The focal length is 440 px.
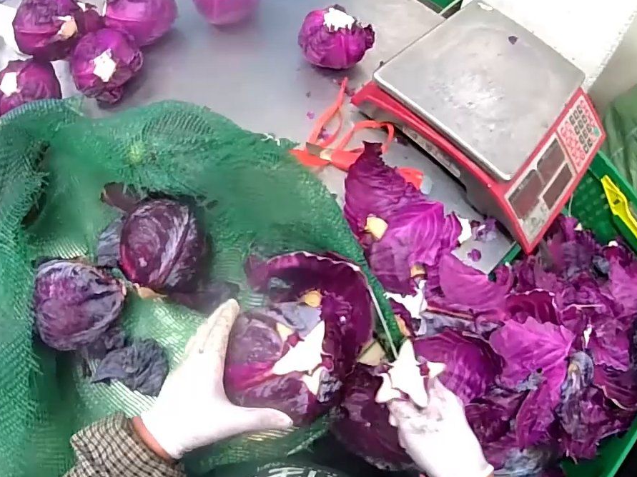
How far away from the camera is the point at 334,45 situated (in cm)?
60.2

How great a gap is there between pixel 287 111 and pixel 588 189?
2.156 feet

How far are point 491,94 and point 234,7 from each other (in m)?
0.426

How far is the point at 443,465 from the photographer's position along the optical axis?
1.096 feet

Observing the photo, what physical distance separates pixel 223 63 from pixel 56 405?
57.6cm

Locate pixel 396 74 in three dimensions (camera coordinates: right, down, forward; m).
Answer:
(0.108, -0.215, 0.546)

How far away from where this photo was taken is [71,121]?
1.458 feet

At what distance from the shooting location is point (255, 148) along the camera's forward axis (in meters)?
0.457

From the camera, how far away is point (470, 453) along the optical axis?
0.341 metres

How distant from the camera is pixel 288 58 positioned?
0.680 meters

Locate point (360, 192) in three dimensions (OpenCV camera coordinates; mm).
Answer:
(55, -58, 560)

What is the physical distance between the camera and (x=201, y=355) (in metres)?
0.371

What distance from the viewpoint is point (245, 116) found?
63.6 cm

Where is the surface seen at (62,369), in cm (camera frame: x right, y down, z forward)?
(-29.8, 16.0, 43.9)

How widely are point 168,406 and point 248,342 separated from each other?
0.092 m

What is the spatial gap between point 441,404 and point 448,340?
5.98 inches

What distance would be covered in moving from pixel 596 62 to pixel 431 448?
1208 mm

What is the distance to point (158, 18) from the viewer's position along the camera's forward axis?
0.627 m
